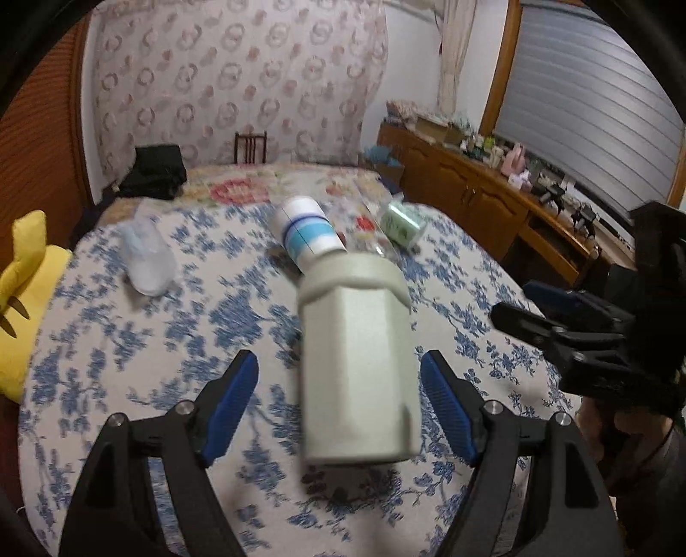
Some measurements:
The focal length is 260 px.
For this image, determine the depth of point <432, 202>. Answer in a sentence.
Measured from the camera, point <432, 202> is 5.3 ft away.
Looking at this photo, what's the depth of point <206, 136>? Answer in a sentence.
The estimated depth of point <206, 136> from the camera is 5.0 ft.
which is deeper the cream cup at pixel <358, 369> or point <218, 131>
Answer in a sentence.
Given the cream cup at pixel <358, 369> and point <218, 131>, the farther one from the lens is point <218, 131>.
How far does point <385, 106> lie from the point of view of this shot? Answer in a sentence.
In camera coordinates, point <385, 106> has a depth of 6.0 ft.
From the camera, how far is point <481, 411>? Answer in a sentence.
From the lens, point <481, 411> is about 0.2 ft away.
